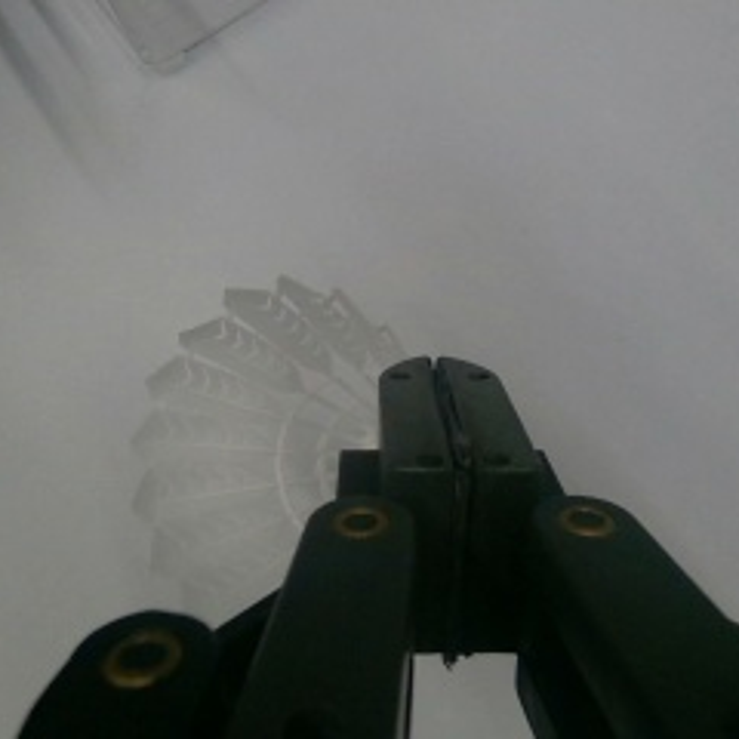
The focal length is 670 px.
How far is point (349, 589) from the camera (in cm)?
6.4
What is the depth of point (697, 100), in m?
0.228
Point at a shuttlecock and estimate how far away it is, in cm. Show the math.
Location: (235, 448)
Endpoints: (153, 568), (340, 293)
Size in the image = √((340 − 153)² + (568 − 293)²) = 333 px
True size ≈ 10.1 cm
Distance from the camera = focal length × true size / size in the image = 670 × 10.1 / 333 = 20.3 cm
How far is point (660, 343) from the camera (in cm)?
20.6
